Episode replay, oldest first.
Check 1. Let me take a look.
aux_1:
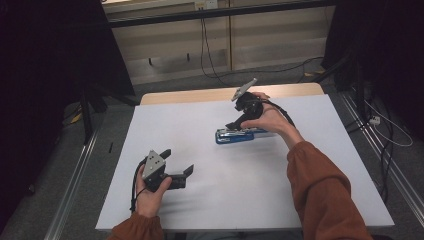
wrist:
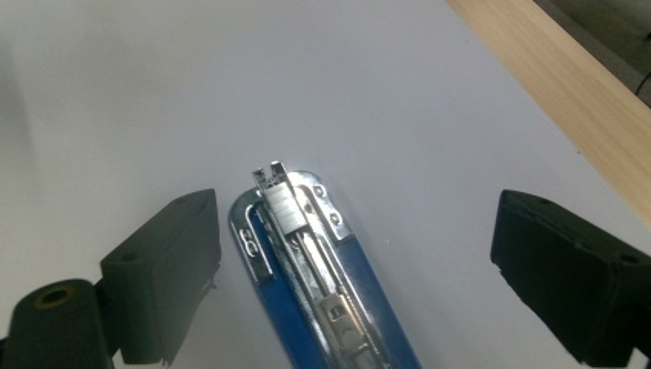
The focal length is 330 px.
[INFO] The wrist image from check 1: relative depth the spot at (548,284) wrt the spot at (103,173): -0.12 m
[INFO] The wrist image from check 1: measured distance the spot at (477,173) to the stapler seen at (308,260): 0.12 m
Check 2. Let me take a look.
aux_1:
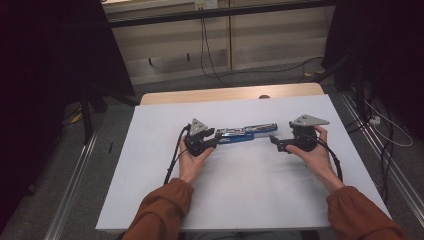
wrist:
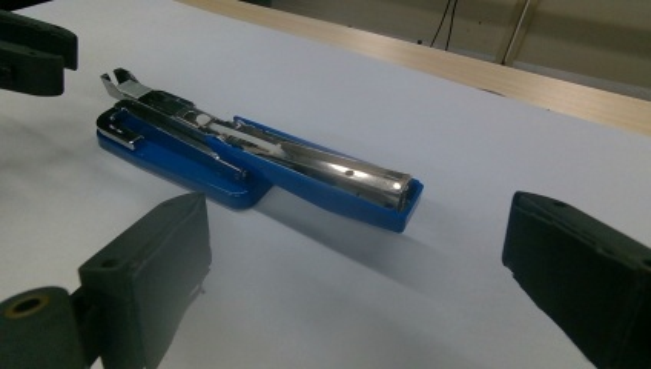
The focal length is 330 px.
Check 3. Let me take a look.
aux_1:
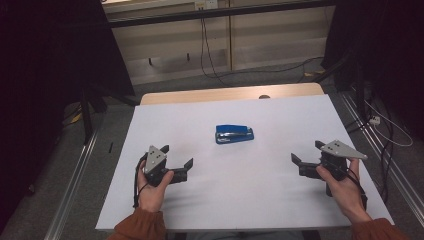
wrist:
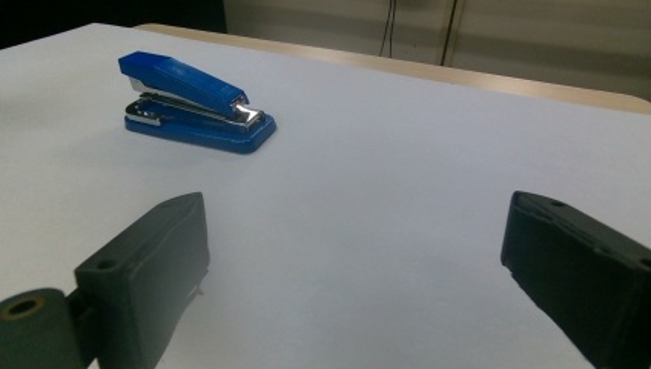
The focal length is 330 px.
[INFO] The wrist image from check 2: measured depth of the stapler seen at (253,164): 0.17 m
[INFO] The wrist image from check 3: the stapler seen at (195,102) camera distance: 0.27 m
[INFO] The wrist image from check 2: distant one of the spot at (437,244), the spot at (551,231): the spot at (437,244)
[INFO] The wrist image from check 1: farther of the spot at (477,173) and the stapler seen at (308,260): the spot at (477,173)
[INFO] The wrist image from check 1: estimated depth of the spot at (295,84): 0.23 m
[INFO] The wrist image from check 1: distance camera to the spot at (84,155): 0.20 m
